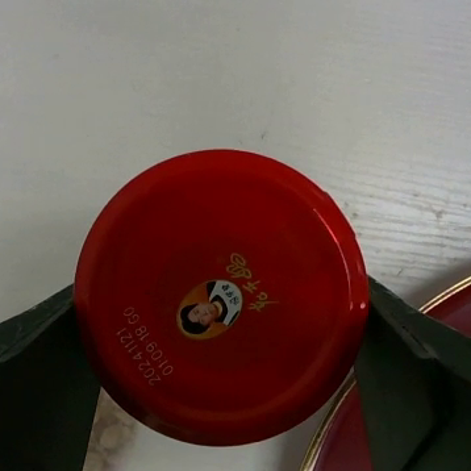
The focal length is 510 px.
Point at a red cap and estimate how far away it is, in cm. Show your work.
Position in the image: (221, 290)
Endpoints: (189, 154), (256, 439)
Size in the image = √((256 − 189)² + (439 − 154)²) = 293 px
Real size ≈ 6.7 cm
Depth = focal length × real size ÷ size in the image = 510 × 6.7 ÷ 293 = 11.7 cm
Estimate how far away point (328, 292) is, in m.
0.115
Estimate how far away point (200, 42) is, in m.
0.255
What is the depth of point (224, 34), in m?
0.254
